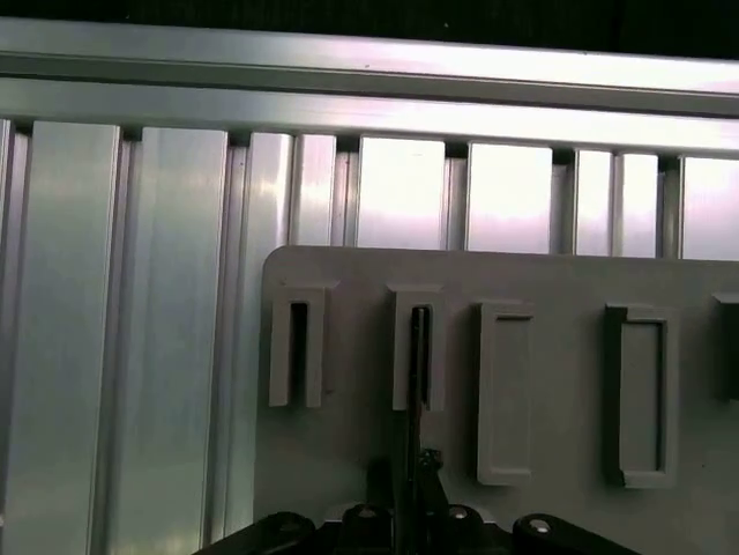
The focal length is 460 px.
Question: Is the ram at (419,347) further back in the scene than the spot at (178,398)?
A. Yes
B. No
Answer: B.

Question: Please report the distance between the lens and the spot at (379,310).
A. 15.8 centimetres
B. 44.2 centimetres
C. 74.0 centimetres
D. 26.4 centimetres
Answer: A.

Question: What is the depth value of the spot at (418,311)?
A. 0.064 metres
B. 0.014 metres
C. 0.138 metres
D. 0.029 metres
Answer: C.

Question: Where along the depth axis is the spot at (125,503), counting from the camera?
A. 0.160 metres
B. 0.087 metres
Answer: A.

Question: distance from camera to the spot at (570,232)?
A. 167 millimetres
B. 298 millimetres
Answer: A.

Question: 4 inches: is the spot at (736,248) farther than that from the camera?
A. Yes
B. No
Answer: A.

